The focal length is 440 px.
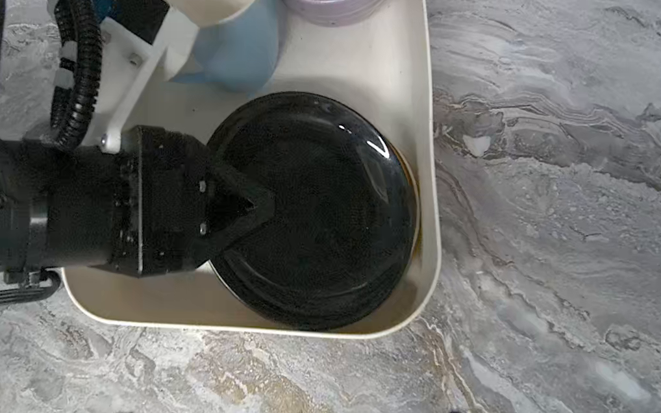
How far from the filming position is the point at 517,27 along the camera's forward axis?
399 millimetres

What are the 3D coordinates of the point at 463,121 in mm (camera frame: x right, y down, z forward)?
(109, -67, 376)

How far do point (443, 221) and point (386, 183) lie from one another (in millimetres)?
66

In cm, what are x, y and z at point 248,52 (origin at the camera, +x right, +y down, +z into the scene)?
(-6.8, -11.7, 34.3)

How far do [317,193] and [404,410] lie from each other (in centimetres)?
15.6

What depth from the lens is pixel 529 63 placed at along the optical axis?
38.8 centimetres

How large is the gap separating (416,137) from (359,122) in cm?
6.1

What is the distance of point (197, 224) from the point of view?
0.222m

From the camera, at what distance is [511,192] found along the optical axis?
0.356m

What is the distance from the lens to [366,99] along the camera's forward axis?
0.386 m

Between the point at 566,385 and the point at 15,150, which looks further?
the point at 566,385

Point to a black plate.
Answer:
[320,209]

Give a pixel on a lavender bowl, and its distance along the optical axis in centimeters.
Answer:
(333, 4), 34.5 centimeters

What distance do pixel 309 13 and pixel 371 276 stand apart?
208mm

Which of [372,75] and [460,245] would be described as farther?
[372,75]

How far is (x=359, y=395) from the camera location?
12.64 inches

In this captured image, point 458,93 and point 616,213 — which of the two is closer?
point 616,213

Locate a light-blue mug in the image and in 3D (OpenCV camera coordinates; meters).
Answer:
(239, 47), at (-0.072, -0.116, 0.330)

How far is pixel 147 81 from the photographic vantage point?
8.66 inches

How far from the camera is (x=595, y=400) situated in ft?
1.020
